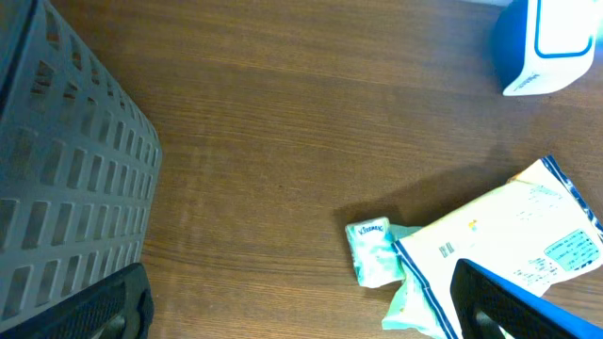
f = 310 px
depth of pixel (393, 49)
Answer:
44.0 cm
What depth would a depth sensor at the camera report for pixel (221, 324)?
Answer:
36.6 cm
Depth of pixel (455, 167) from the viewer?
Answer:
41.4 cm
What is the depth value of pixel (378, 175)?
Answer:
40.7 cm
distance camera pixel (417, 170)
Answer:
41.1 cm
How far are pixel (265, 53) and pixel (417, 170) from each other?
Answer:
26.6 cm
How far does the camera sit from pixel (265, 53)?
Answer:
42.9 cm
